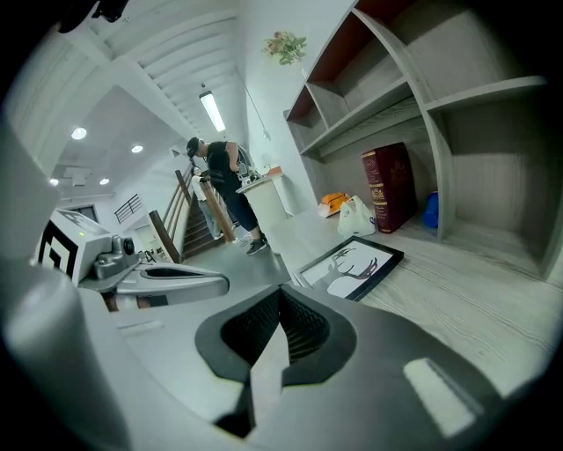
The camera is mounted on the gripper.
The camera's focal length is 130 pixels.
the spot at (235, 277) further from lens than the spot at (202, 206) No
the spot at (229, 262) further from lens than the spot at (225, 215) No
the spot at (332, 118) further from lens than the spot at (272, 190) No
